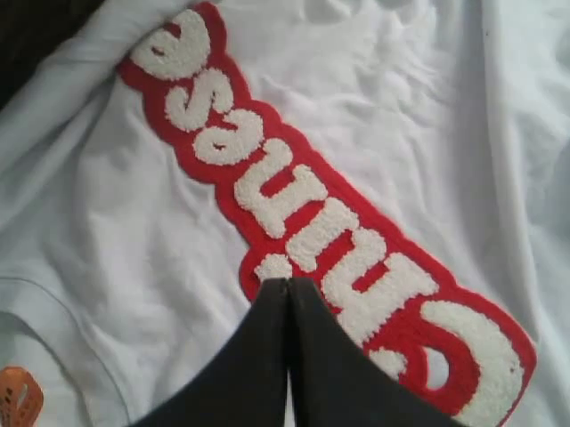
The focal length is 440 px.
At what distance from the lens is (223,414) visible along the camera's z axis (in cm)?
6.1

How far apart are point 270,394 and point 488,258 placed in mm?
219

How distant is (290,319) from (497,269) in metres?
0.193

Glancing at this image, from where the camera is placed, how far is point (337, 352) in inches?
3.13

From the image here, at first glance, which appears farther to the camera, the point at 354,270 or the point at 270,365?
the point at 354,270

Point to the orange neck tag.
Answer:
[18, 395]

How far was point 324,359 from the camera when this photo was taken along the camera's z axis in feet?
0.253

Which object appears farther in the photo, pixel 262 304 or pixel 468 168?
pixel 468 168

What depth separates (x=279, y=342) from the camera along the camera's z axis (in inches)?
3.33

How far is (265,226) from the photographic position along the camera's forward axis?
0.254 m

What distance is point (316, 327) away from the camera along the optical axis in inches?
3.48

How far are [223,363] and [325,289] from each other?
6.77 inches

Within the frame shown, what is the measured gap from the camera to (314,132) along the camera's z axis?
27.9cm

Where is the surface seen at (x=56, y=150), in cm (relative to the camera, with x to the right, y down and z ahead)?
(-13.0, -2.5, 25.4)

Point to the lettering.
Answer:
(294, 205)

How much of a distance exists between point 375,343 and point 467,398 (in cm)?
5.2

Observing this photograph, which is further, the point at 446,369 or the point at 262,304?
the point at 446,369

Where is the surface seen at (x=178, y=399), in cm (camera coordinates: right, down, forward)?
(-1.5, 3.0, 6.5)

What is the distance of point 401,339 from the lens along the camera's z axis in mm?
236
